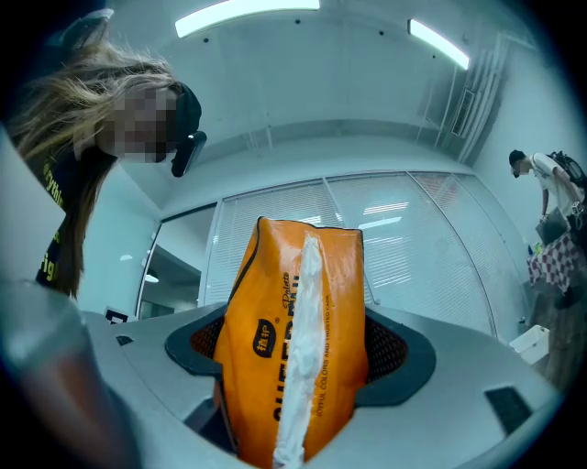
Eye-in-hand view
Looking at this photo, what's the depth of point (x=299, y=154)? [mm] 1650 mm
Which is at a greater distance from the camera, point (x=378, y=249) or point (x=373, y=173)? Point (x=373, y=173)
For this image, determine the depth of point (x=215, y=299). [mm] 799 mm
